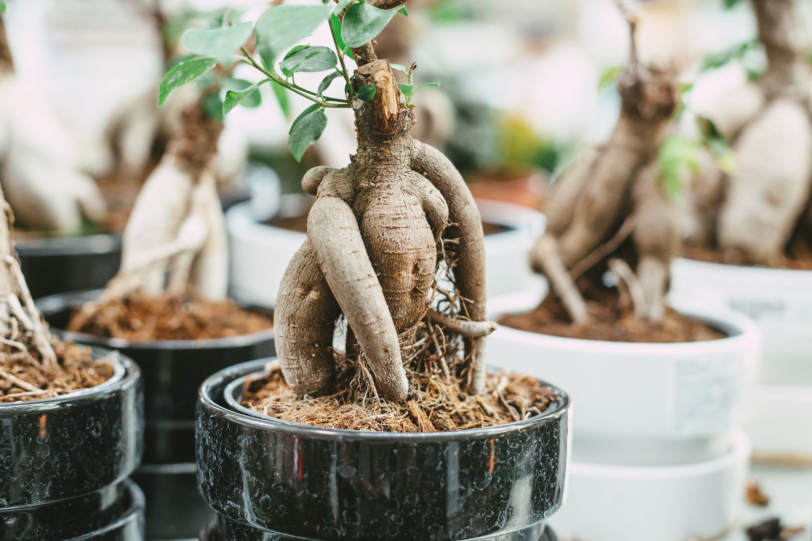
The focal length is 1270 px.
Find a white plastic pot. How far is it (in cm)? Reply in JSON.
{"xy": [282, 245], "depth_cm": 68.1}
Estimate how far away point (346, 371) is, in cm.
41.9
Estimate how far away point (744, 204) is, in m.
0.668
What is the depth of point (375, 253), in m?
0.400
